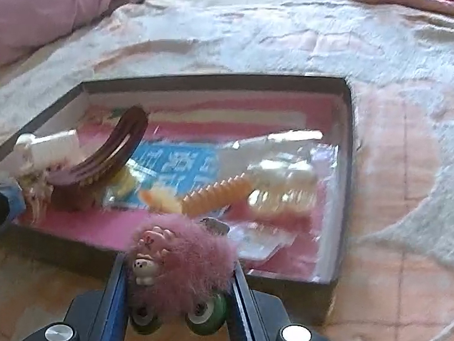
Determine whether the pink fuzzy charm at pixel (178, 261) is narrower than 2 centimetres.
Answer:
No
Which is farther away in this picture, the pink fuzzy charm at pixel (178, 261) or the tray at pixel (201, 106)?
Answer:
The more distant is the tray.
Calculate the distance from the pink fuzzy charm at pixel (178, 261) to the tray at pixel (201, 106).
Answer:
I'd say 0.281 metres.
